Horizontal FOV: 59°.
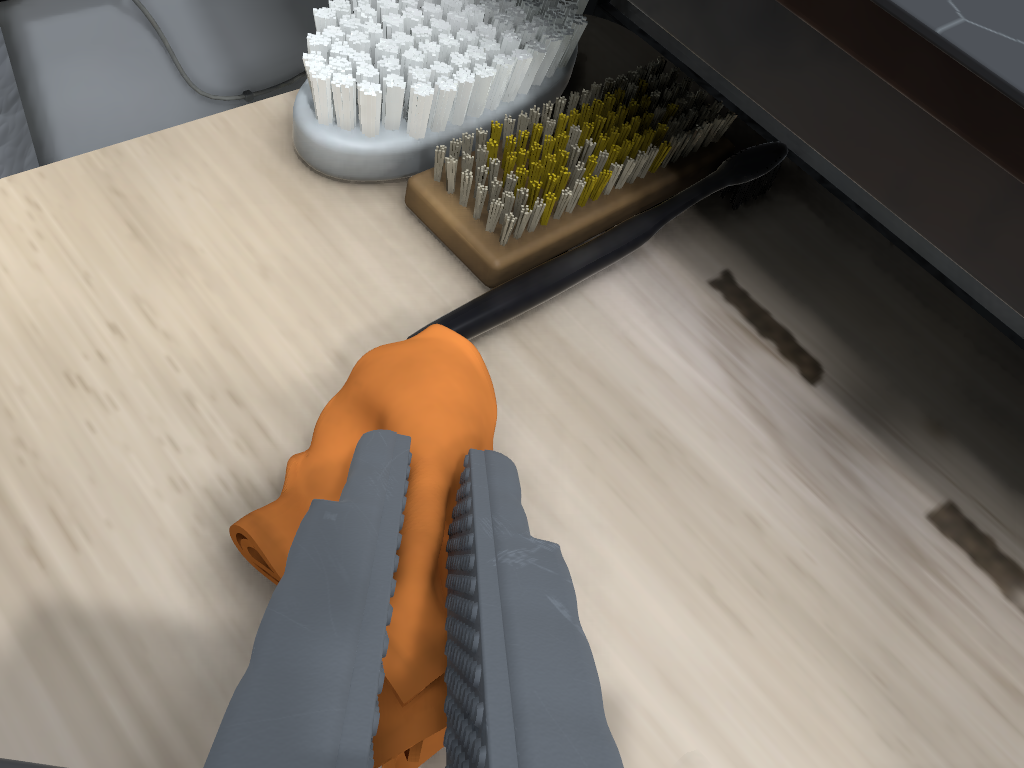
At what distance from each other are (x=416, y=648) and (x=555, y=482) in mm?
89

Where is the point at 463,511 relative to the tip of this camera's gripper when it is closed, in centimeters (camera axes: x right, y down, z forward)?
(0.9, 0.1, -2.6)

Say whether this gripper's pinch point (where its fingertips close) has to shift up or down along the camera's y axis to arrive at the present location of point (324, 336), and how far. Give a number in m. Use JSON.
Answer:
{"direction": "up", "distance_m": 0.038}

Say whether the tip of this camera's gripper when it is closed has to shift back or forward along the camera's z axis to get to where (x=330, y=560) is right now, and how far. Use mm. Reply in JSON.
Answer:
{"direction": "back", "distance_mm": 70}

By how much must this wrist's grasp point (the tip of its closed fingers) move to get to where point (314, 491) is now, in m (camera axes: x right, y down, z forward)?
(-0.030, 0.002, 0.018)

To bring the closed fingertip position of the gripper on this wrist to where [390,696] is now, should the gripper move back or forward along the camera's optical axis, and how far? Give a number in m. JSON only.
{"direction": "back", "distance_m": 0.035}

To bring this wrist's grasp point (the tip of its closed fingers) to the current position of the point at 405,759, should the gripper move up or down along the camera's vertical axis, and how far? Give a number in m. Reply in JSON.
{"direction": "down", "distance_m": 0.057}

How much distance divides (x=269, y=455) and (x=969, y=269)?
18.2cm

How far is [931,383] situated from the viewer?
30.9cm

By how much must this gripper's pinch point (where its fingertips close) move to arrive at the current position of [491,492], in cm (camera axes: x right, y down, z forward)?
(1.5, -0.3, -2.7)

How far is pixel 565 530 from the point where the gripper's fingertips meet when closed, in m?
0.05

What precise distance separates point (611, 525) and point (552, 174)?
0.378 feet

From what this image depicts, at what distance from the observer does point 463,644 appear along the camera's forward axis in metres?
0.14

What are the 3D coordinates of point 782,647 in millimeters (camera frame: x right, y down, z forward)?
(71, 69, 238)

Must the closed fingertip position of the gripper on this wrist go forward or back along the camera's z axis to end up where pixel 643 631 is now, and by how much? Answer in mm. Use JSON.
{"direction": "forward", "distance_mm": 27}

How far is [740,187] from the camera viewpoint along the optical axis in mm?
334

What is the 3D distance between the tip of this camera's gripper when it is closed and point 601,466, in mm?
70

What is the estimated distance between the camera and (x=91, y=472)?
227 mm

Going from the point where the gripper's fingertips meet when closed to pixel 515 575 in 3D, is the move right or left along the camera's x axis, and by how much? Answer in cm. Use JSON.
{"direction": "right", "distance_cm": 1.9}

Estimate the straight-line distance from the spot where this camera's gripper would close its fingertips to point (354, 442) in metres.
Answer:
0.03
